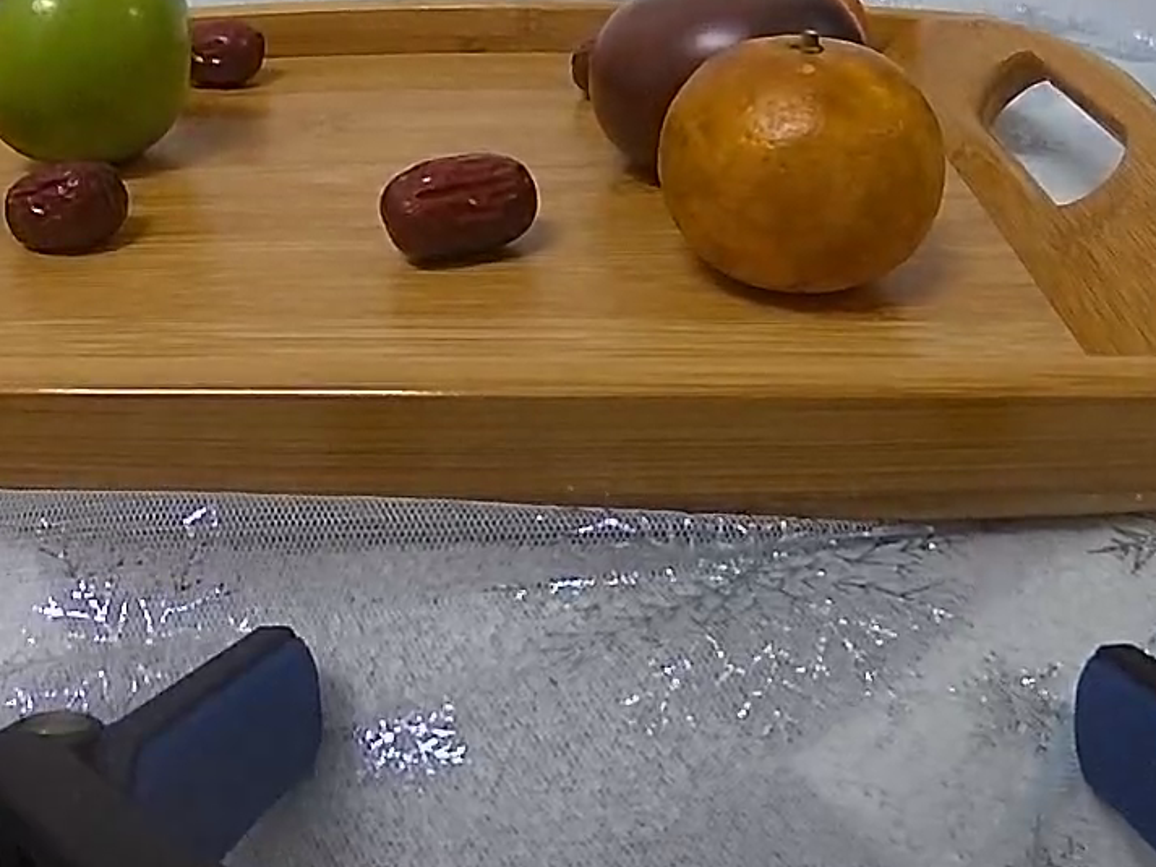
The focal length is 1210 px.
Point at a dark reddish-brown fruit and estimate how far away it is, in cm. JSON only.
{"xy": [466, 205], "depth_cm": 23.3}
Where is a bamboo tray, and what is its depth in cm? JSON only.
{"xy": [952, 409], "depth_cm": 17.1}
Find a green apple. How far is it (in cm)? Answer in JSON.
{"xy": [86, 44], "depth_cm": 25.4}
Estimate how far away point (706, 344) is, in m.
0.215
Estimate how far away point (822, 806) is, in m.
0.141
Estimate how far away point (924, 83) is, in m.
0.353
